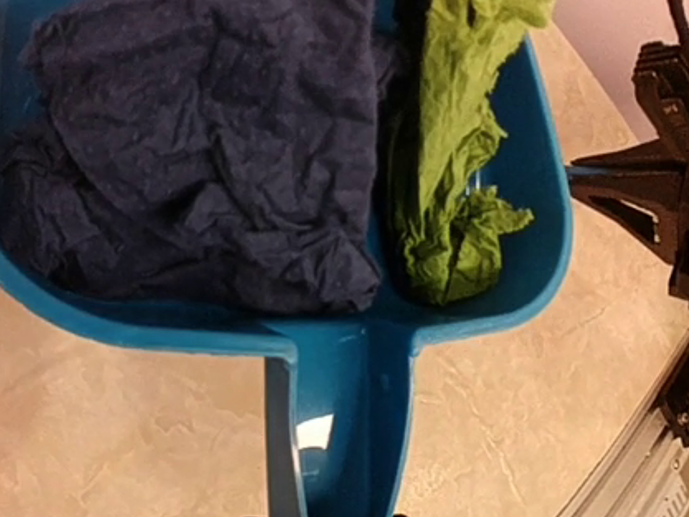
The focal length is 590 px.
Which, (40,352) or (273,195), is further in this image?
(40,352)

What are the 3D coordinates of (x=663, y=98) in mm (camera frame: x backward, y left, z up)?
(-220, -138, 68)

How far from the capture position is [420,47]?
0.095 m

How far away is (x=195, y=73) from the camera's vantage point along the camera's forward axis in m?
0.079

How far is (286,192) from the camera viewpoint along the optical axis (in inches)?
3.22

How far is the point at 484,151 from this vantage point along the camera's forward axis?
0.107 m

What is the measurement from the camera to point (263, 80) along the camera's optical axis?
0.262 ft

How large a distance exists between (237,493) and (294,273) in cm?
28.7

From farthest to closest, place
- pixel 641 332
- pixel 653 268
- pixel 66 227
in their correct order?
1. pixel 653 268
2. pixel 641 332
3. pixel 66 227

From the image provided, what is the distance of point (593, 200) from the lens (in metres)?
0.318

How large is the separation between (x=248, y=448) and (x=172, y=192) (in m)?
0.291

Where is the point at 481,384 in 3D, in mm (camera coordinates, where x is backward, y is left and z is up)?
(-427, -104, -95)

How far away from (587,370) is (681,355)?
16.3 cm

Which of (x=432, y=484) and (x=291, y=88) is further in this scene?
(x=432, y=484)

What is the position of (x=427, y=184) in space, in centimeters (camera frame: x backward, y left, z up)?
(-10.0, -1.4, 1.3)

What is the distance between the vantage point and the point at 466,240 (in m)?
0.108

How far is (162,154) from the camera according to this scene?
78mm

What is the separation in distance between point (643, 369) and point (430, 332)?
0.520 meters

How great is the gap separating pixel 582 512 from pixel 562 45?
0.522m

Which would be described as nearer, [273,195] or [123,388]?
[273,195]

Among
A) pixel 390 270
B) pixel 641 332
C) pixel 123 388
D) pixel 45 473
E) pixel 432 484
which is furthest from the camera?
pixel 641 332

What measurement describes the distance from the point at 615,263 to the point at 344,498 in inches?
21.07

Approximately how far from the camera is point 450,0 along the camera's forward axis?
89 mm
